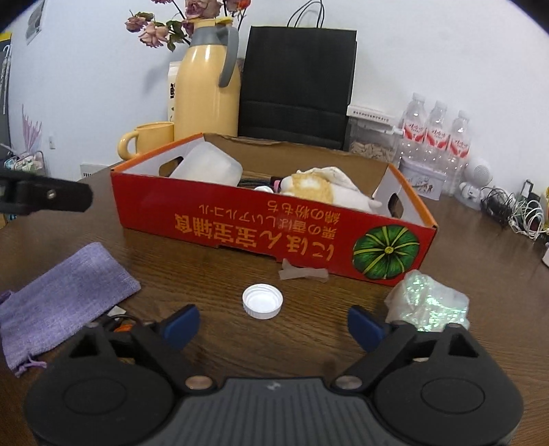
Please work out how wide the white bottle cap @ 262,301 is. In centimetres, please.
3.1 cm wide.

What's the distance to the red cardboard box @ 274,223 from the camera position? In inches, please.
It's roughly 8.5 in from the lens.

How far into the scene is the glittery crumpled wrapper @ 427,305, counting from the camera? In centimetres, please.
13.5 cm or so.

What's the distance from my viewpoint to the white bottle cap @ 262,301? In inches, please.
The camera is 7.4 in from the white bottle cap @ 262,301.

